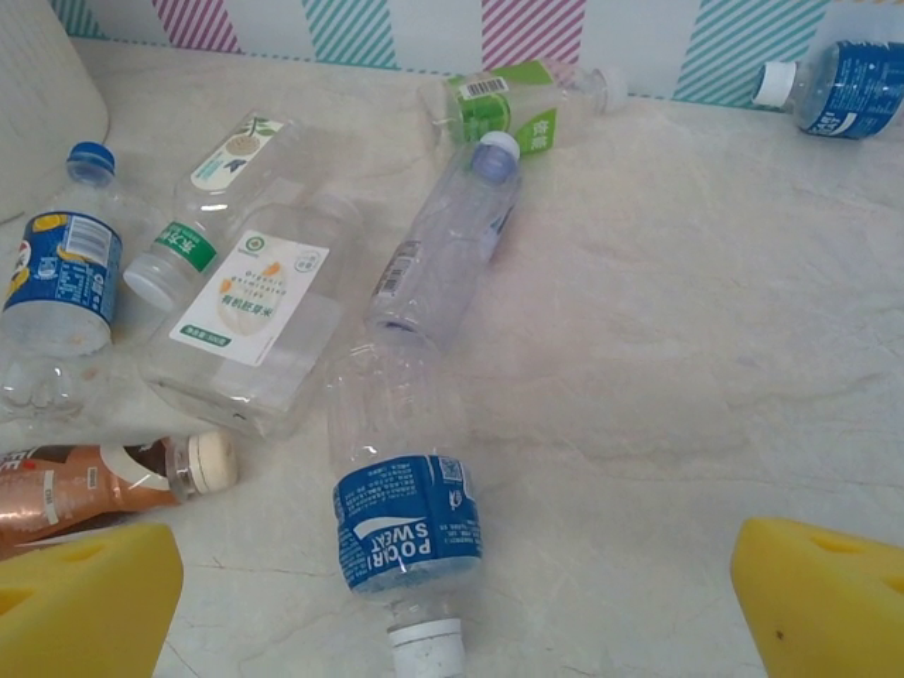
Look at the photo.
In the wrist camera image, the vertical offset of the green-labelled bottle seen at (523, 103) from the gripper's pointing line is 50 mm up.
The along-axis distance from the fingertips to the green-labelled bottle seen at (523, 103) works out to 369 mm.
The flat white-labelled bottle seen at (253, 305) is located 258 mm from the end effector's fingertips.
The distance from the fingertips to the blue-capped bottle seen at (64, 276) is 345 mm.
With respect to the fingers, the brown drink bottle seen at (84, 480) is located on the left.
